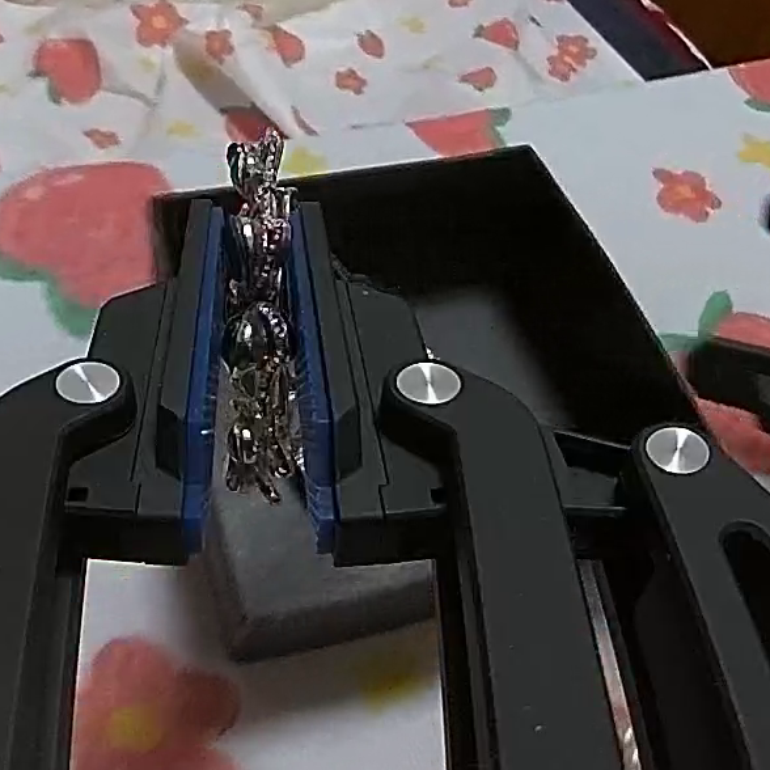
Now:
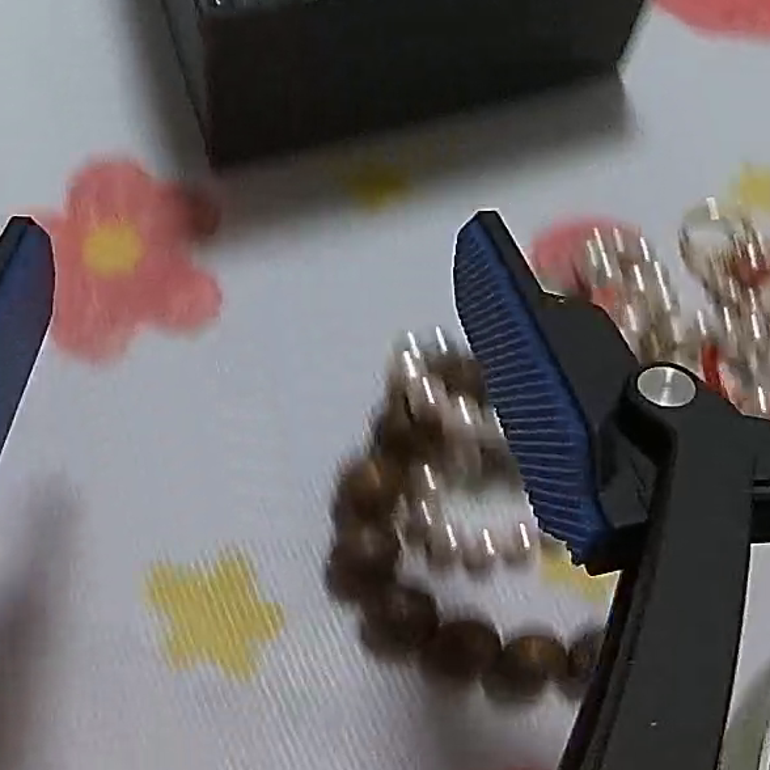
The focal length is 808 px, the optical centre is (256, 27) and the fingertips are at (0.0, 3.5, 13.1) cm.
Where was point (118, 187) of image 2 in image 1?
[141, 667]
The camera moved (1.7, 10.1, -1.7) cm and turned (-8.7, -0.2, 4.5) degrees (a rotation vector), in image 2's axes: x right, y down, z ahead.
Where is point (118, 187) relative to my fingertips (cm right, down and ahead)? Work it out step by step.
Same point in image 1: (141, 667)
Lens distortion: too large to triangulate
Depth by eye: about 20.1 cm
Right of the camera = (x - centre x) * depth / focal length = (118 - 256) * 20.1 / 808 = -3.4 cm
Down from the camera = (y - centre y) * depth / focal length = (187 - 27) * 20.1 / 808 = 4.0 cm
Offset = (right, down, depth) - fingertips = (-3.4, 4.0, 20.1) - (0.0, 3.5, 13.1) = (-3.4, 0.5, 7.0) cm
Between the fingers? no
